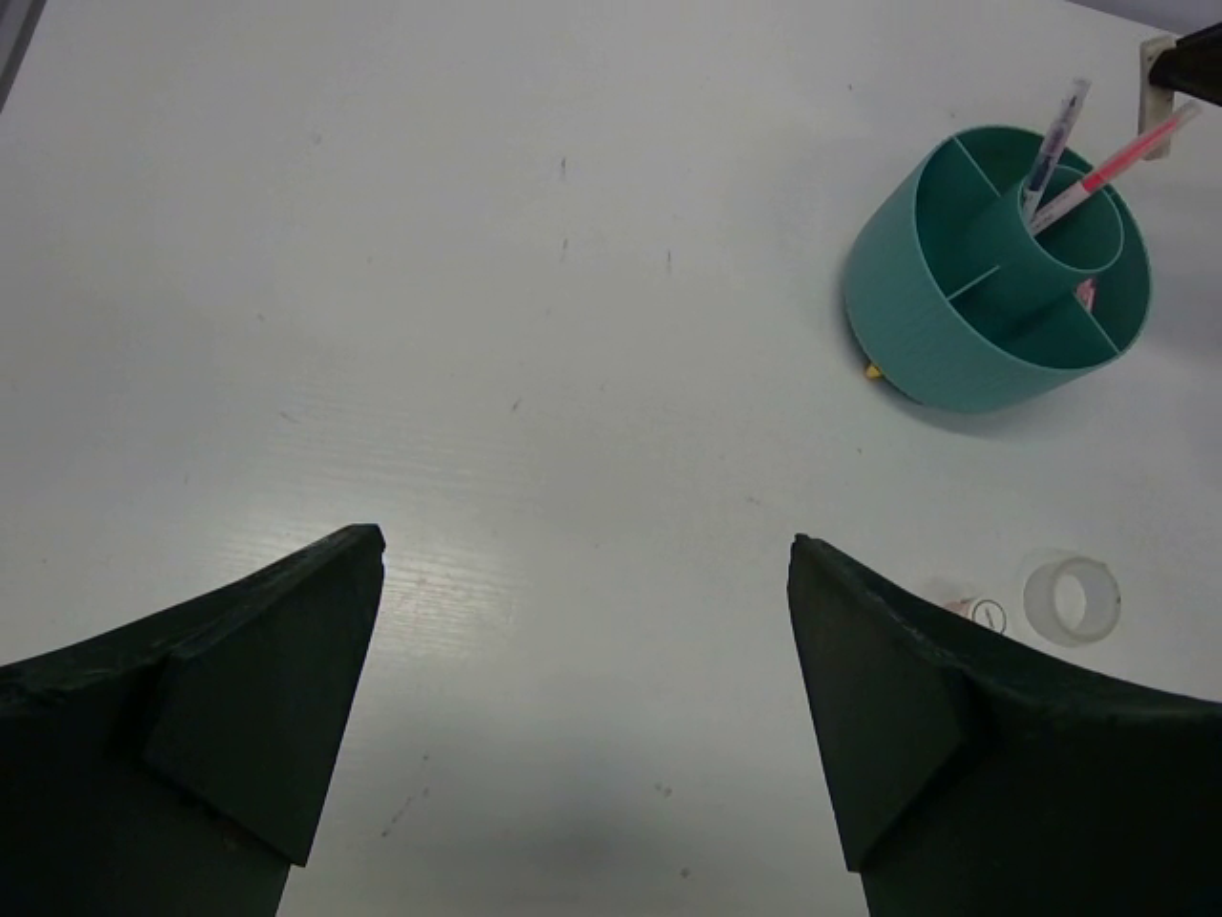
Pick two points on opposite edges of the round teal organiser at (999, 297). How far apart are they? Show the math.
Real size ≈ 14.5 cm
Opposite edges: (901, 185), (1087, 371)
Size in the image = √((1087 - 901)² + (371 - 185)²) = 263 px
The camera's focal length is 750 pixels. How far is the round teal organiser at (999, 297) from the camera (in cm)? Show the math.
Distance from the camera = focal length · real size / size in the image = 750 · 14.5 / 263 = 41.3 cm
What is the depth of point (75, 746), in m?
0.07
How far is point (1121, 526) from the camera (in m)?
0.47
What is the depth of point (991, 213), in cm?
38.8
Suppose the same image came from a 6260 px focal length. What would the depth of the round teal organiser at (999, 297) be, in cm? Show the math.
Distance from the camera = focal length · real size / size in the image = 6260 · 14.5 / 263 = 345.1 cm
